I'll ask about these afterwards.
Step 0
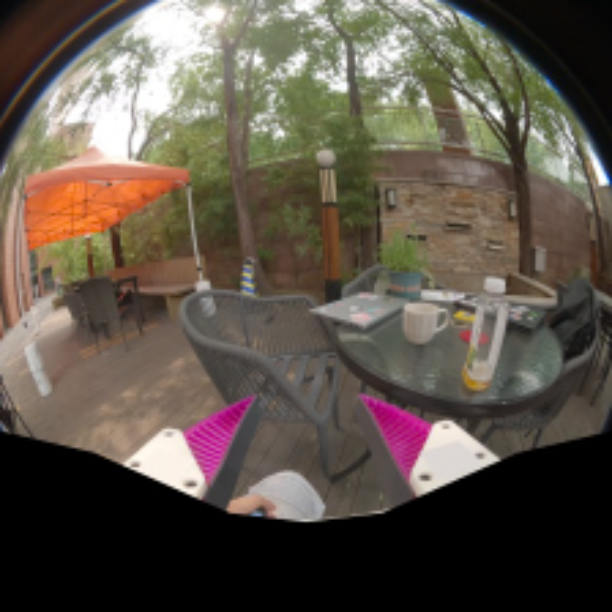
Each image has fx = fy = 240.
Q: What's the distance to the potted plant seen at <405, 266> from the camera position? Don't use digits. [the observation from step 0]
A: three feet
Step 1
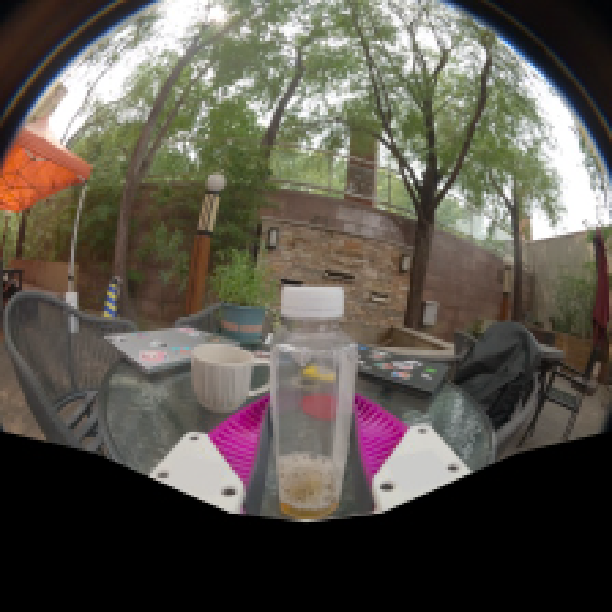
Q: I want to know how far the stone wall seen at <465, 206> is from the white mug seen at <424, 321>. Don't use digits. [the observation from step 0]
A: eleven feet
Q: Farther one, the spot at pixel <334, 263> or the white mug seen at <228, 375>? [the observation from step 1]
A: the spot at pixel <334, 263>
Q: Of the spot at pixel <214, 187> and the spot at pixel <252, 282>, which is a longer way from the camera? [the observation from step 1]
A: the spot at pixel <214, 187>
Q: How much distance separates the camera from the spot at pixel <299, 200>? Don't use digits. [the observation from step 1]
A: ten feet
